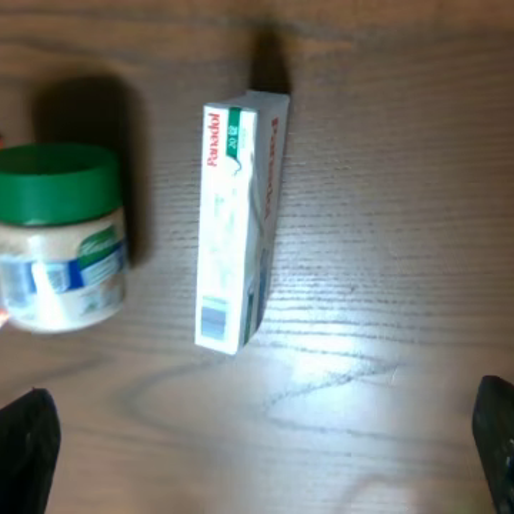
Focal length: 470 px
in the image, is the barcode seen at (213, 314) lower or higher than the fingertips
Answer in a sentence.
In the image, the barcode seen at (213, 314) appears higher than the fingertips.
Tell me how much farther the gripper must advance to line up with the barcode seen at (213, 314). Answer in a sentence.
It's 12.1 cm.
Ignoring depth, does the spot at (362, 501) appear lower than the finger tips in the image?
Yes.
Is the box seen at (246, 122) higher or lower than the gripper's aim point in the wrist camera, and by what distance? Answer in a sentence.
Nudge it 4.3 cm up.
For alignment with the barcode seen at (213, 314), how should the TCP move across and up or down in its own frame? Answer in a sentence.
Move the gripper 2.1 cm to the left and 4.9 cm down.
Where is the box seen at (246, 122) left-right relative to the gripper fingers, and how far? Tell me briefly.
Close to 0.4 cm to the left.
